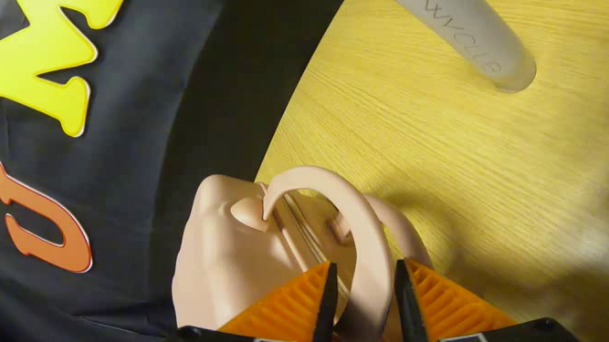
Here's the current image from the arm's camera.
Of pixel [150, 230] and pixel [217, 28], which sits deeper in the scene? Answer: pixel [150, 230]
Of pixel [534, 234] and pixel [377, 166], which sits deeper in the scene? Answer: pixel [377, 166]
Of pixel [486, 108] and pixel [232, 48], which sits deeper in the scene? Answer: pixel [232, 48]
